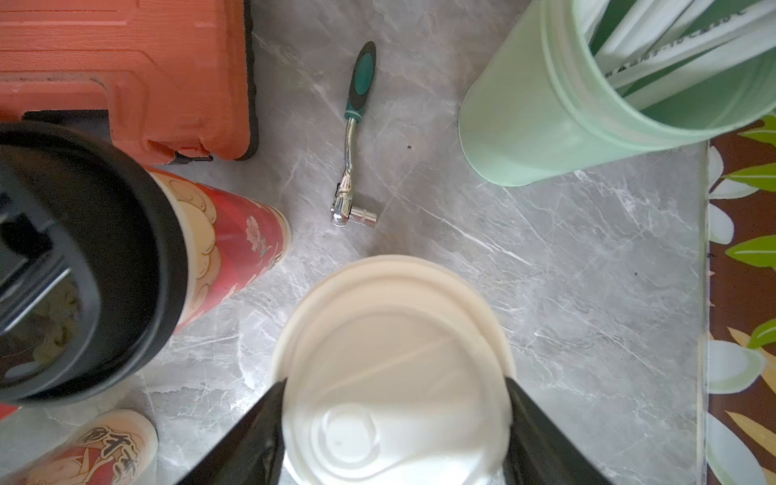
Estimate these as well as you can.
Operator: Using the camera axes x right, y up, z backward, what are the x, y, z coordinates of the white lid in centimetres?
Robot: (0.2, -3.2, -8.2)
